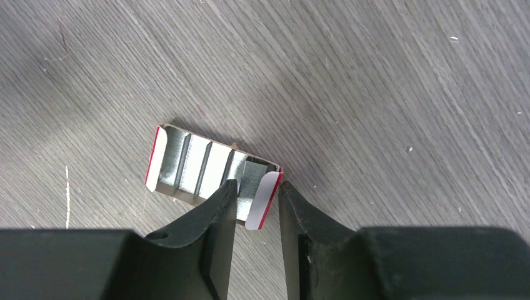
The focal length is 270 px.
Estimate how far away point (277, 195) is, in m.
0.156
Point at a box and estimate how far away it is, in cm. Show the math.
Location: (194, 162)
Opposite edges: (151, 152), (272, 199)
Apparent size = √((272 − 151)² + (199 − 152)²) = 130 px
Physical size ≈ 7.4 cm
Distance from the camera = focal length × physical size / apparent size = 270 × 7.4 / 130 = 15.4 cm
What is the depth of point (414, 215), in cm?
14.9
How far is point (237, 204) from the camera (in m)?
0.145
